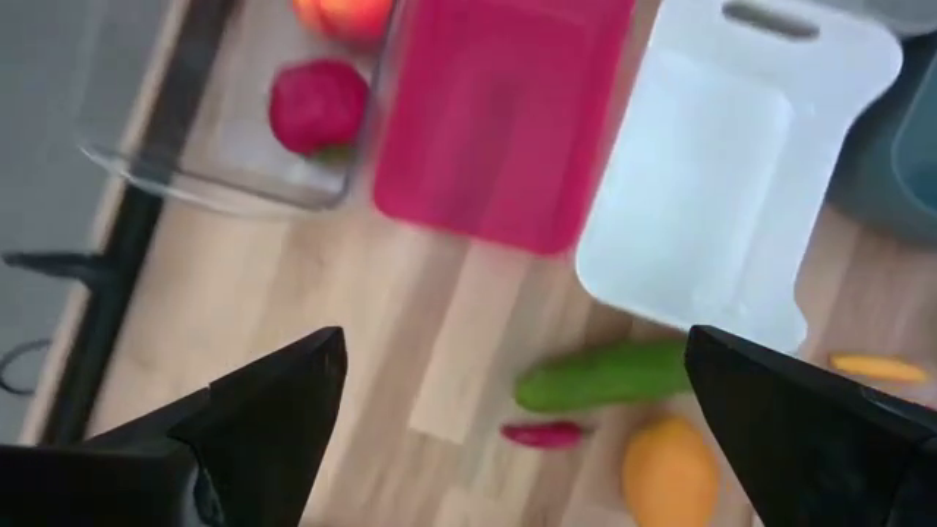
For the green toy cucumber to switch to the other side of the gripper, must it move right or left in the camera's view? left
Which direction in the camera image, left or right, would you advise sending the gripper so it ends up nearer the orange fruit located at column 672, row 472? right
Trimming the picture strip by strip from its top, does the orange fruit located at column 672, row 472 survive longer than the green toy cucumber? yes
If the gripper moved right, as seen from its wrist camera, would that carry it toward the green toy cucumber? yes
